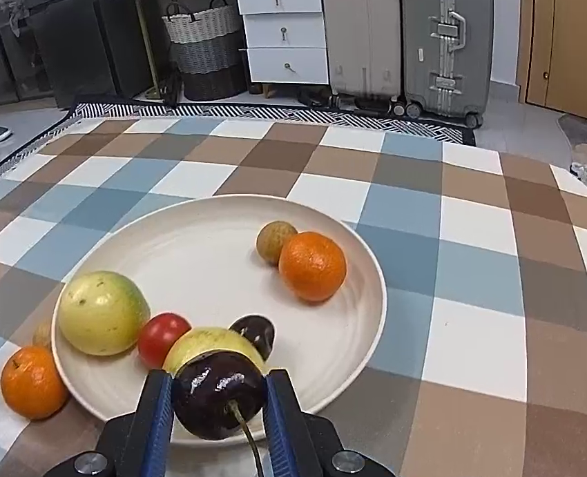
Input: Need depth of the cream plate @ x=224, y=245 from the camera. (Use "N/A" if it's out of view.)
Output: Approx. 35.8 cm.
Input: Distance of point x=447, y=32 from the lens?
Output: Approx. 166.7 cm.
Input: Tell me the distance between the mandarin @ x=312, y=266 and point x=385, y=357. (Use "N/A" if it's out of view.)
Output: Approx. 7.7 cm.
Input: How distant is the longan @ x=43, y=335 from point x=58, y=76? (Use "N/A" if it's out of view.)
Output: Approx. 269.7 cm.
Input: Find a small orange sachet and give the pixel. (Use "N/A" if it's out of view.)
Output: N/A
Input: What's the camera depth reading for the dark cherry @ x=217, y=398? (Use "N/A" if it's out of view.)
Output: Approx. 11.9 cm.
